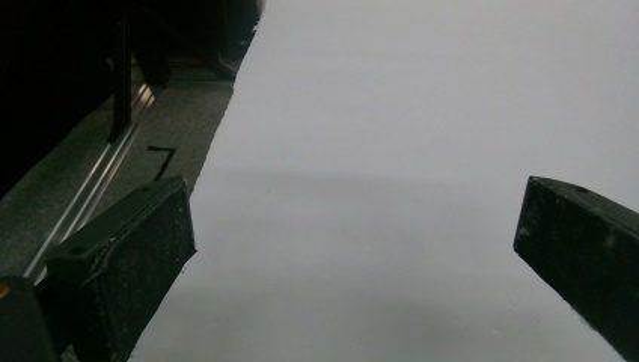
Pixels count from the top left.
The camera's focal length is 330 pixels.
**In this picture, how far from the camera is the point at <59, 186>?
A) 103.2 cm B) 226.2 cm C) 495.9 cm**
A

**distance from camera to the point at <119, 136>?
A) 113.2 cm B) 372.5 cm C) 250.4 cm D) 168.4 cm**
A

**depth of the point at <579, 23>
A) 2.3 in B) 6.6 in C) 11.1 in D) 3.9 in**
C

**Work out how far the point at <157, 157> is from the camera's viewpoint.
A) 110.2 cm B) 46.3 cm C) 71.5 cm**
A

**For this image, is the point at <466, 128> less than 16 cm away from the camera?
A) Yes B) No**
B

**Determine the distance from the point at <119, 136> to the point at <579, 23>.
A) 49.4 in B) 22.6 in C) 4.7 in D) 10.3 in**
A

